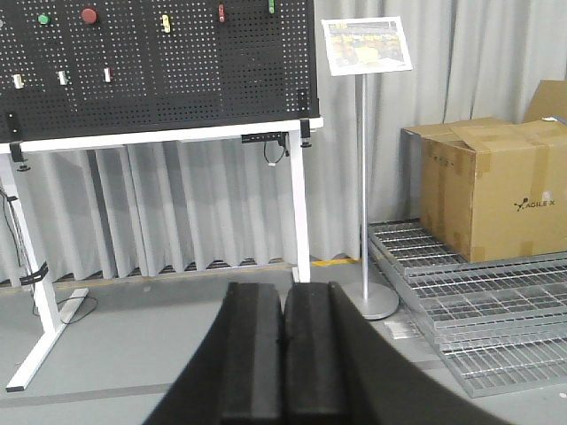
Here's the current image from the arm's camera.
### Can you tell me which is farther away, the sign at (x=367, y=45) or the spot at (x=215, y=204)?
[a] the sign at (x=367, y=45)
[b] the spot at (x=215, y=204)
[b] the spot at (x=215, y=204)

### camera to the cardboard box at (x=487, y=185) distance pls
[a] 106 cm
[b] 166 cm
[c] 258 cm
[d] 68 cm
[b] 166 cm

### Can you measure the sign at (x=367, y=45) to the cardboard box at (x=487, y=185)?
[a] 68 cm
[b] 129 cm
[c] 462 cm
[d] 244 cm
[a] 68 cm

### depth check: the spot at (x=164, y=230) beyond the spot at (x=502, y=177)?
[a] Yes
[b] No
[a] Yes

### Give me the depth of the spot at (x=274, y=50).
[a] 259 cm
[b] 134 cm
[b] 134 cm

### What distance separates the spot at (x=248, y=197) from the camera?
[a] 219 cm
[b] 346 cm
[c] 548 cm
[a] 219 cm

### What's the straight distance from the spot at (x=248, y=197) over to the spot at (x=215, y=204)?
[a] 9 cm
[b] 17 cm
[b] 17 cm

